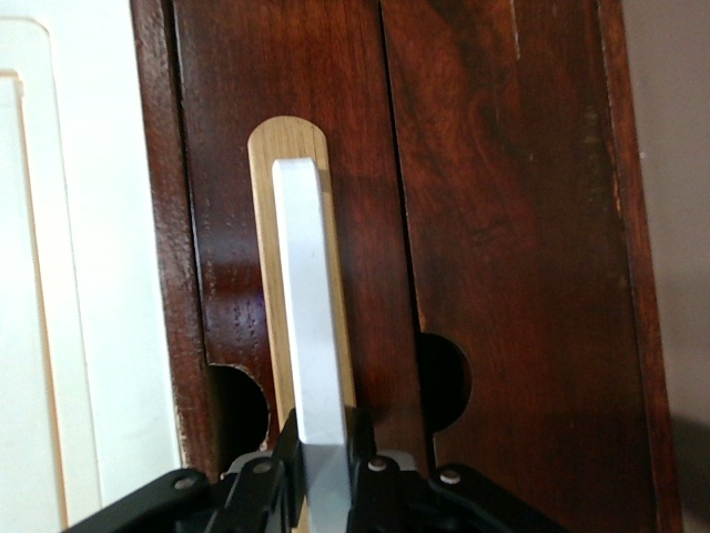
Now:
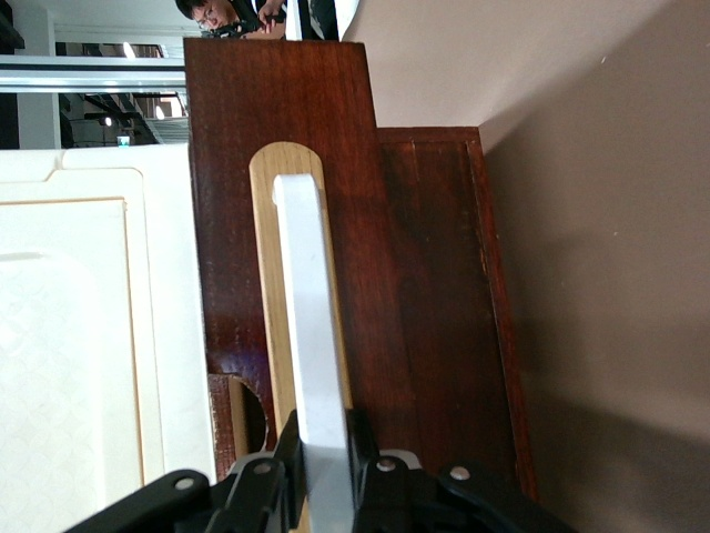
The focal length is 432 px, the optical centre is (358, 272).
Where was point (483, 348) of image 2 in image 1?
[611, 333]
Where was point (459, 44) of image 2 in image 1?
out of view
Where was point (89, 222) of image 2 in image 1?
out of view
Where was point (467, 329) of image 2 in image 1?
[589, 303]
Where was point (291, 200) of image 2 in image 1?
moved
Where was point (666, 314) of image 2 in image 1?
out of view
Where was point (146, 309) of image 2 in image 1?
[67, 267]
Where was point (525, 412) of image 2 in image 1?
[674, 433]
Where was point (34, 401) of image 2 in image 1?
out of view
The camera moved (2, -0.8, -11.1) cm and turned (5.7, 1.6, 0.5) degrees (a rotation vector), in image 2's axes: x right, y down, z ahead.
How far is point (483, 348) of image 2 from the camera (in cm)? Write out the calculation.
Same point in image 1: (611, 333)
Lens distortion: small
Corrected for the turn = (611, 333) rotated by (-5.7, -1.6, -0.5) degrees = (600, 374)
Parallax in x = 600 − 483 = 117 px
Pixels from centre = 600 − 358 = 242 px
Depth = (focal length × move right − pixels from centre × move ahead) / parallax = (432 × 2 − 242 × (-11.1)) / 117 = (864 − (-2686.2)) / 117 = 3550.2 / 117 = 30.3 cm
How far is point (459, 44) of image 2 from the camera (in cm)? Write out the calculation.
Same point in image 1: out of view, so can't triangulate
Depth ≈ 32.3 cm
